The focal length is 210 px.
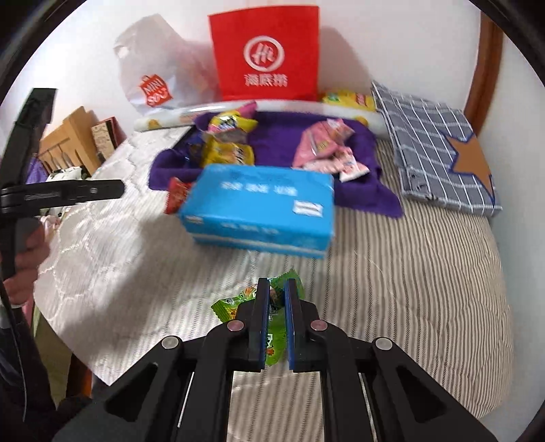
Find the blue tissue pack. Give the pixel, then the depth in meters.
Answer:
(259, 207), 0.197 meters

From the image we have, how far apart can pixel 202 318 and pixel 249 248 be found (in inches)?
3.66

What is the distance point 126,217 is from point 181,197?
11.8cm

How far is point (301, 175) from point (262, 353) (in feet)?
0.62

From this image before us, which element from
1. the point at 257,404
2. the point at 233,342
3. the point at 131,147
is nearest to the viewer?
the point at 233,342

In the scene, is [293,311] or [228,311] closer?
[293,311]

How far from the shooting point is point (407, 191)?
0.27m

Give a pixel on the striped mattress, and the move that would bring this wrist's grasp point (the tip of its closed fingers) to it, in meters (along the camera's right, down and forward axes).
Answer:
(409, 272), offset (0.159, 0.013, 0.085)

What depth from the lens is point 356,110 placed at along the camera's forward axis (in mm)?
358

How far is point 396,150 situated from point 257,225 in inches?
10.97

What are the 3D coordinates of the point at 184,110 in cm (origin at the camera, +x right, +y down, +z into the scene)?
(-21.8, -28.6, 40.1)

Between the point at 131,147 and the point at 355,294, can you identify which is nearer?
the point at 355,294

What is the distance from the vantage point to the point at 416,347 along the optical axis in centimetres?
16.2

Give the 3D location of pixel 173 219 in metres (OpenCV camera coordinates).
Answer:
(-0.144, -0.017, 0.269)

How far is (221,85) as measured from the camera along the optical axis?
396 millimetres

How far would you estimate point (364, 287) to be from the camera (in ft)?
0.68

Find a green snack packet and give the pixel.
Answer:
(238, 301)

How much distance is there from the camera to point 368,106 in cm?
39.8

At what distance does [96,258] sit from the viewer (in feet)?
0.77

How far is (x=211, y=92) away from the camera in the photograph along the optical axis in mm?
429
